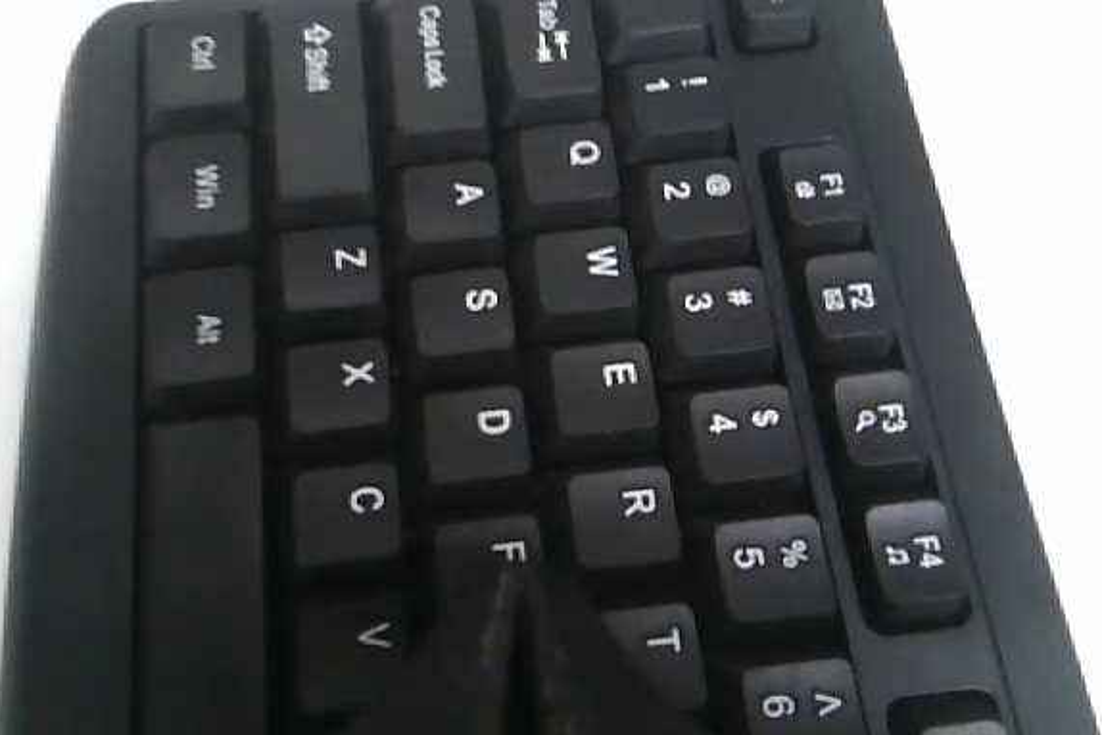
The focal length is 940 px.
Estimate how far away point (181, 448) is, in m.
0.134
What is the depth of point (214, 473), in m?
0.133
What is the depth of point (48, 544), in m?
0.133
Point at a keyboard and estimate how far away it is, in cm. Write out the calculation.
Position in the image: (578, 286)
Opposite edges: (23, 460), (1014, 460)
Size in pixels = 1014 - 23 = 991 px
True size ≈ 14.2 cm
Distance = focal length × true size / size in pixels = 940 × 14.2 / 991 = 13.5 cm
